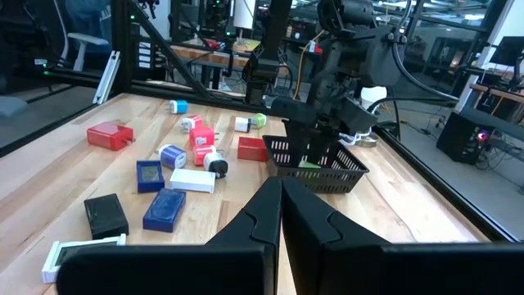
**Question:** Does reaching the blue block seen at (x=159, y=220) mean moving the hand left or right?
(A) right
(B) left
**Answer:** B

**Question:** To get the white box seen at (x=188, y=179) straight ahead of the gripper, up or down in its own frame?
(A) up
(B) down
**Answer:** B

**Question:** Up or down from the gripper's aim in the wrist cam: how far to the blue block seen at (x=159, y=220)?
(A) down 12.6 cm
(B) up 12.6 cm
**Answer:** A

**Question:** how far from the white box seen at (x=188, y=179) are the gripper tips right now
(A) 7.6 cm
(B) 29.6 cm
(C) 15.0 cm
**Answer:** B

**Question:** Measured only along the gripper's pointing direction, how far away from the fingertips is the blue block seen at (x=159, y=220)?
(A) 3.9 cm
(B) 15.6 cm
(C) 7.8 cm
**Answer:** B

